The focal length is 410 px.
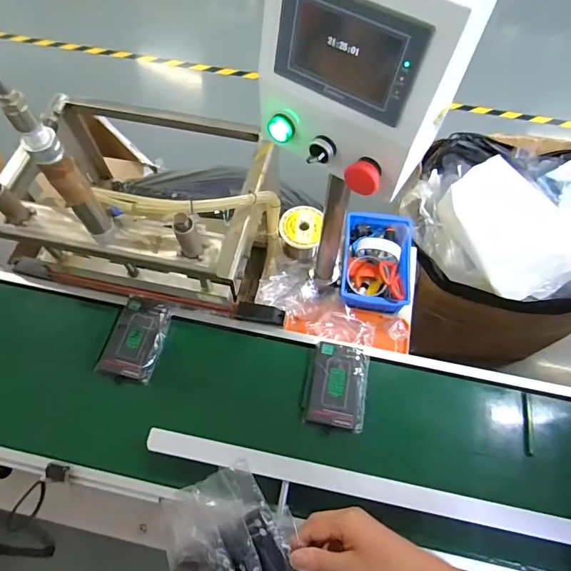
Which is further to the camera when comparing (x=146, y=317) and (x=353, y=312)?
(x=353, y=312)

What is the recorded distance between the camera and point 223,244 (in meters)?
0.576

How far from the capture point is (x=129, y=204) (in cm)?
53.9

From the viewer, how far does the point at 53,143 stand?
16.82 inches

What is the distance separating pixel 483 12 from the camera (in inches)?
14.33

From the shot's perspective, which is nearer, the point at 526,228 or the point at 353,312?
the point at 353,312

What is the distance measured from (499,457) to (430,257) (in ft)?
1.741

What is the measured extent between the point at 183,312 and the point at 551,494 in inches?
25.58

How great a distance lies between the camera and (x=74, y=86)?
7.186 ft

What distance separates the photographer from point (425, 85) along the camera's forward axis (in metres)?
0.348

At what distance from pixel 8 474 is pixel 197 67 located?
1.941 metres

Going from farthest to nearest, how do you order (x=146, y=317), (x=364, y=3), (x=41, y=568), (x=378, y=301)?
(x=41, y=568) > (x=378, y=301) > (x=146, y=317) > (x=364, y=3)

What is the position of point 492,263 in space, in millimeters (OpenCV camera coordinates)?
(502, -55, 996)

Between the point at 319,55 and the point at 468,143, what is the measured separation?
97.6 cm

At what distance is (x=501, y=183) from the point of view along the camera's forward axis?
3.418 feet

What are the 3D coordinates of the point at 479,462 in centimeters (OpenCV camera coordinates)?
(30.2, 27.6, 64.0)

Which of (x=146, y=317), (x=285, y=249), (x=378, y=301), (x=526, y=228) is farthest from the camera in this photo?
(x=526, y=228)

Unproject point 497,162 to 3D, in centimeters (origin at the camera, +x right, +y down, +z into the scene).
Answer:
(53.6, -31.2, 103.8)

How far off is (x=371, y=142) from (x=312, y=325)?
45.6 centimetres

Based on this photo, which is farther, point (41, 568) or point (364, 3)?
point (41, 568)

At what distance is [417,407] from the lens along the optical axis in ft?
2.225

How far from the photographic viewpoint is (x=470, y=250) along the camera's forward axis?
40.11 inches

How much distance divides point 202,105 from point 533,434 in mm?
2108
